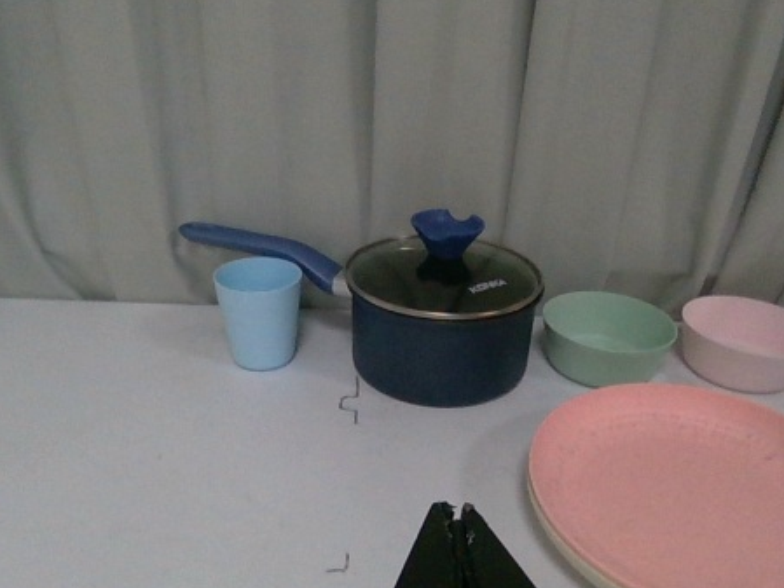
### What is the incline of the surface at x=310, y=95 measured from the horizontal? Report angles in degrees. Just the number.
86

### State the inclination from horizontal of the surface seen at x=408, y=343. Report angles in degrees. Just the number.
83

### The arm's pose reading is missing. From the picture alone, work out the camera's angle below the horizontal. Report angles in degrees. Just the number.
26

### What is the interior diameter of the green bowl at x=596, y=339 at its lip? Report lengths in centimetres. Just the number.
11.0

